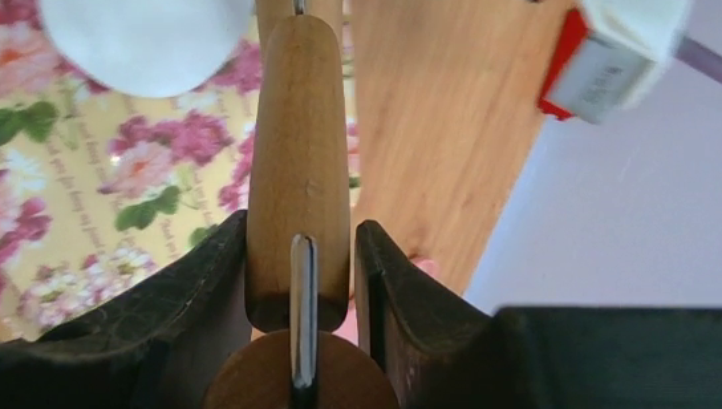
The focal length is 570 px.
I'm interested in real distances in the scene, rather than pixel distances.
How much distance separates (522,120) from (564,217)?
12.5cm

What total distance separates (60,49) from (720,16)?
0.529m

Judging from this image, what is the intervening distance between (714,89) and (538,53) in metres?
0.157

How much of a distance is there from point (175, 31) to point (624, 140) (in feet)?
1.535

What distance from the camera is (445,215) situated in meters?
0.546

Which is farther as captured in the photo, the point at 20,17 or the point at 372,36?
the point at 372,36

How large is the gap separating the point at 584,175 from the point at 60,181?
1.648 ft

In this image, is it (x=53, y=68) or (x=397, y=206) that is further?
(x=397, y=206)

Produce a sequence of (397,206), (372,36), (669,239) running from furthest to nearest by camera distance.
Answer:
(669,239) > (397,206) > (372,36)

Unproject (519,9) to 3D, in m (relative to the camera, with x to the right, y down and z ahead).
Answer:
(0.126, -0.155, 0.448)

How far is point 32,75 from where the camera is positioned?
0.216m

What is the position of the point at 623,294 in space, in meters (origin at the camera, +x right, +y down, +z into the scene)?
(0.258, 0.087, 0.584)

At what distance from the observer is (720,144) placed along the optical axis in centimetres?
51.4

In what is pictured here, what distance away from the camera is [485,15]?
420mm

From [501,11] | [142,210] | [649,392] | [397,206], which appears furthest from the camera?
[397,206]

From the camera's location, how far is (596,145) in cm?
58.4

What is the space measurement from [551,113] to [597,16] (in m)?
0.362

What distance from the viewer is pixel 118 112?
0.819 feet

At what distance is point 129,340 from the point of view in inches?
3.02

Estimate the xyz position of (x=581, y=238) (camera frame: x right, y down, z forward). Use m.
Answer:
(0.227, 0.033, 0.605)

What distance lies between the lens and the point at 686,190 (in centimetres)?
53.6

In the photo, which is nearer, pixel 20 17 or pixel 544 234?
pixel 20 17

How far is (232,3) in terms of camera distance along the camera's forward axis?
25.6 centimetres
